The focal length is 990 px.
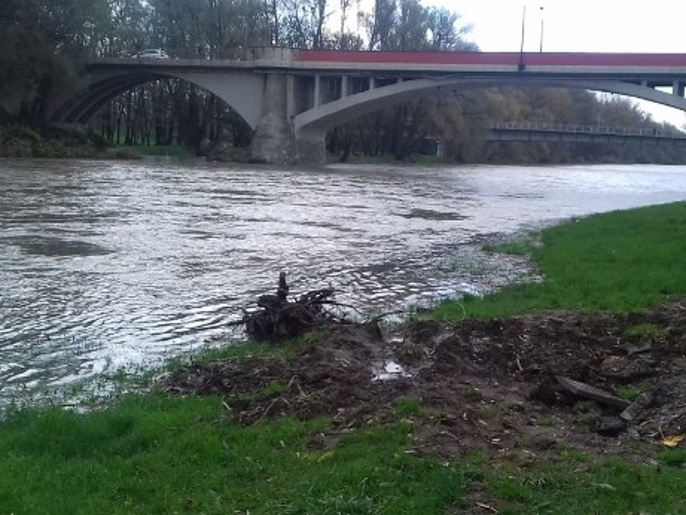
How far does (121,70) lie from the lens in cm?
7495

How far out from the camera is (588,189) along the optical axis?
169 ft

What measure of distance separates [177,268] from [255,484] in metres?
11.6

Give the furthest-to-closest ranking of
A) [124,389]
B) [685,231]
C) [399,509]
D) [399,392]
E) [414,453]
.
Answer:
[685,231] > [124,389] > [399,392] > [414,453] > [399,509]

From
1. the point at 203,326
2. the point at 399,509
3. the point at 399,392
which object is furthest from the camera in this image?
the point at 203,326

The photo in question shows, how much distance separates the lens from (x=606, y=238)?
20631mm

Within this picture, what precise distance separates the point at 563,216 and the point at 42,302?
21.5 metres

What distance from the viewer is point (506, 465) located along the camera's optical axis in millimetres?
5531

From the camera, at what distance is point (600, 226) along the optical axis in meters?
23.9

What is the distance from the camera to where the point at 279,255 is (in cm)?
1893

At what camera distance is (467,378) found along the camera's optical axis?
784cm

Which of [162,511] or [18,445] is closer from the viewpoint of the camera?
[162,511]

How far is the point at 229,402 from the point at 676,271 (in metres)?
8.95

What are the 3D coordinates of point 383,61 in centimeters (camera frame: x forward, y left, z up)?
(6558, -269, 1290)

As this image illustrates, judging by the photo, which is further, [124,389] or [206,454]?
[124,389]

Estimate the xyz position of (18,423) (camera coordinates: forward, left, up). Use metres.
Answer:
(7.04, 2.23, -1.15)

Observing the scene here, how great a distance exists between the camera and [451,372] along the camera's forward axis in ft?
26.1

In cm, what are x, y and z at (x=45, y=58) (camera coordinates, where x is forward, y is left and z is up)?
(6509, 1876, 1258)

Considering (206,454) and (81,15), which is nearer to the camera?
(206,454)

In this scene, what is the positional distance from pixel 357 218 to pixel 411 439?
2247 cm

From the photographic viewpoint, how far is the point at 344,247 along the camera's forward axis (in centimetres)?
2037

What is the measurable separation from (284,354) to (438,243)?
43.1 feet

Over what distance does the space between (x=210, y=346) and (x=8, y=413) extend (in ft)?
9.93
